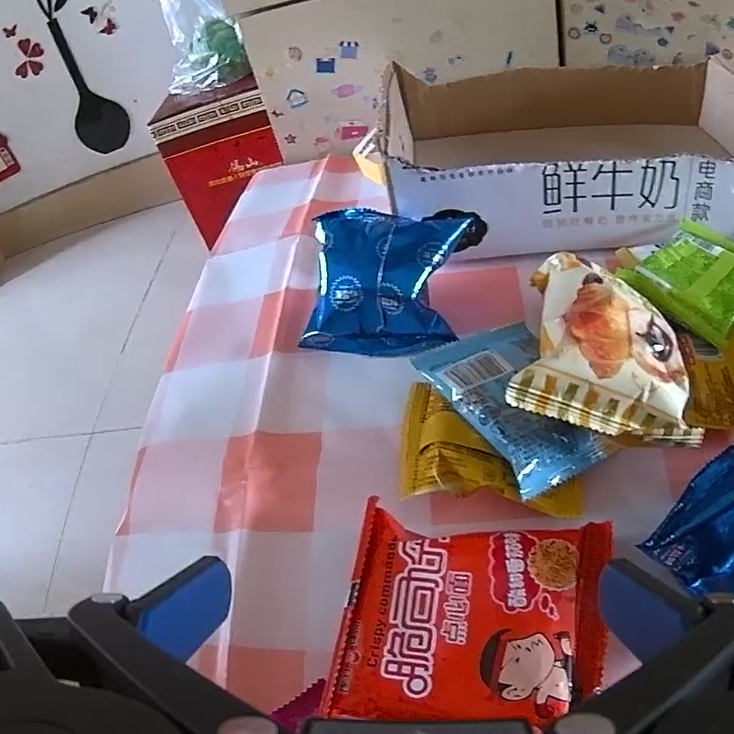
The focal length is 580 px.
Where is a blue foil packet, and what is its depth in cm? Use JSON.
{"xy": [378, 259], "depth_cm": 28.2}
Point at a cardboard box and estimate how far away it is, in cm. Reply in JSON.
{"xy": [605, 135], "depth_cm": 42.3}
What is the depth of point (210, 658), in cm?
23.0
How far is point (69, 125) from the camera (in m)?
0.865
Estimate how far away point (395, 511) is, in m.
0.258
